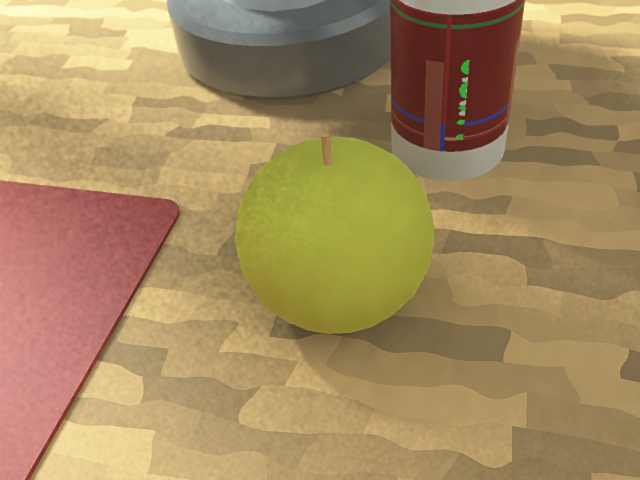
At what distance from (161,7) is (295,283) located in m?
0.28

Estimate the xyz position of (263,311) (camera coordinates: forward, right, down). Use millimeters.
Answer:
(239, -20, 25)

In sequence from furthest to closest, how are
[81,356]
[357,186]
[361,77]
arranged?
1. [361,77]
2. [81,356]
3. [357,186]

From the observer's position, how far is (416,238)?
200mm

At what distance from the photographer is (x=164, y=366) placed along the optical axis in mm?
226

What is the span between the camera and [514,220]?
261 millimetres

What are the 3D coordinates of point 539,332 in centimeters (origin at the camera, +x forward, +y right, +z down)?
(22.3, 7.2, 3.0)

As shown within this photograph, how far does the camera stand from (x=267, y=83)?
0.32 metres

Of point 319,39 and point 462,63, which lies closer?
point 462,63

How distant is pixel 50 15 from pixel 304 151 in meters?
0.29

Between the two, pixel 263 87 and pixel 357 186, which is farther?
pixel 263 87

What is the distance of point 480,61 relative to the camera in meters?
0.24

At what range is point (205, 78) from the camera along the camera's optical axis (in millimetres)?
339

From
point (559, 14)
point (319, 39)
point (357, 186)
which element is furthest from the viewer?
point (559, 14)

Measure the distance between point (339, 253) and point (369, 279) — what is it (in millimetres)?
12

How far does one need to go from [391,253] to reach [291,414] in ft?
0.20

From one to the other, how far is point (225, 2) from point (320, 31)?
0.190 ft

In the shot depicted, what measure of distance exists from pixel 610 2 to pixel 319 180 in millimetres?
267

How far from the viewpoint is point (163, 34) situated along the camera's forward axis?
392mm

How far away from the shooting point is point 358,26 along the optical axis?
0.32 meters

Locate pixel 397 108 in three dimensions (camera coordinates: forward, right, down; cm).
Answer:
(27.3, 3.1, -5.3)

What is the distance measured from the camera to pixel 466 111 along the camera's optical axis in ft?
0.84
